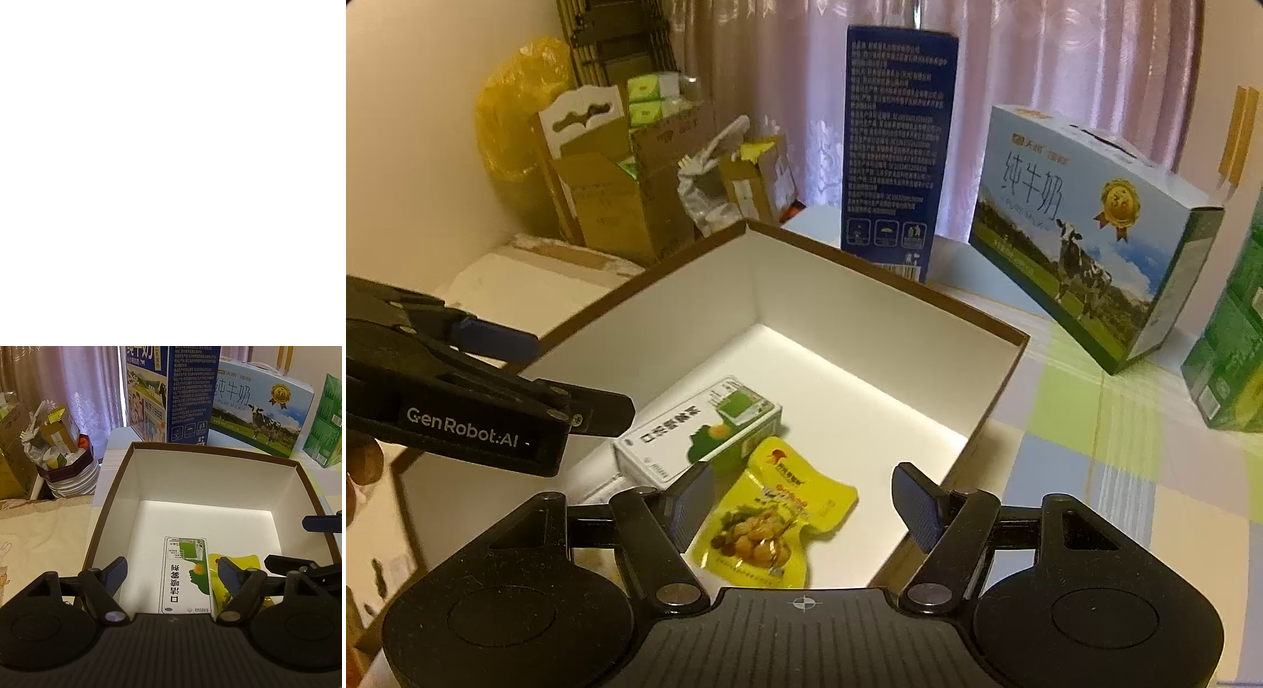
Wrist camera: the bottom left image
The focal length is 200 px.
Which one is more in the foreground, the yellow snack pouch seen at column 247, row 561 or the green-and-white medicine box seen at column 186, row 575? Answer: The green-and-white medicine box is closest.
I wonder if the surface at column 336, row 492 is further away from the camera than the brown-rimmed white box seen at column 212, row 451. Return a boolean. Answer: true
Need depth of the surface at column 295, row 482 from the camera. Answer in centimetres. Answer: 23.6 cm.
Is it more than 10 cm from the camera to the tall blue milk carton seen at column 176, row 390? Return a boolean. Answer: true
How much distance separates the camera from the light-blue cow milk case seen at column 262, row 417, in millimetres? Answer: 376 mm, roughly.
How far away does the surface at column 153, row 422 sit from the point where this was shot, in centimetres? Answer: Around 34.0 cm.
